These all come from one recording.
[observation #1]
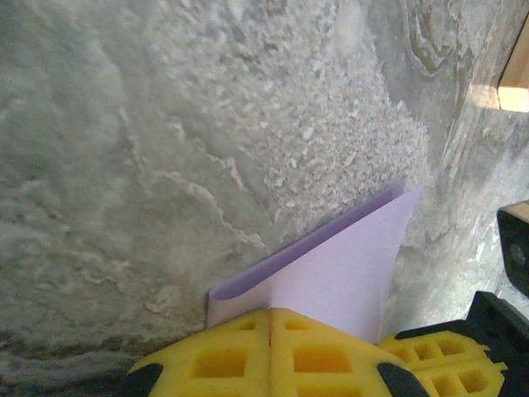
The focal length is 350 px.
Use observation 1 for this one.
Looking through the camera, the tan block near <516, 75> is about 18 centimeters away.
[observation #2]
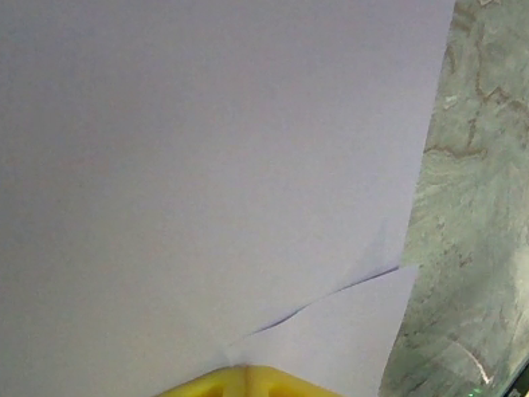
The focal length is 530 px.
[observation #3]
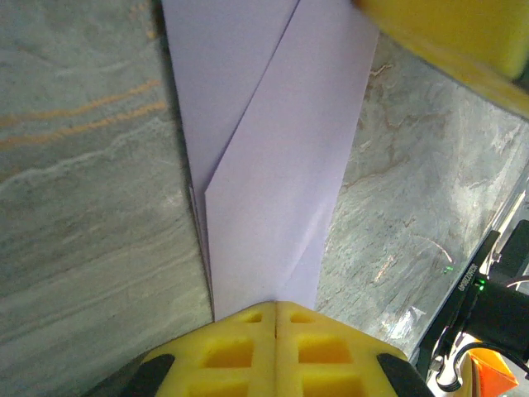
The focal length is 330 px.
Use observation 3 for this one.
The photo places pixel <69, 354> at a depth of 5 centimeters.
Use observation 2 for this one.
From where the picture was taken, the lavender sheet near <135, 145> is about 6 centimeters away.
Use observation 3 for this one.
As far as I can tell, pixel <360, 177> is 11 centimeters from the camera.
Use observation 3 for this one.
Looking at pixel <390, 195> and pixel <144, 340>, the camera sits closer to pixel <144, 340>.
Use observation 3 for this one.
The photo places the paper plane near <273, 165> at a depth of 7 centimeters.
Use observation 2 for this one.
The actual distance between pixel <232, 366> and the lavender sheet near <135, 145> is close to 5 centimeters.
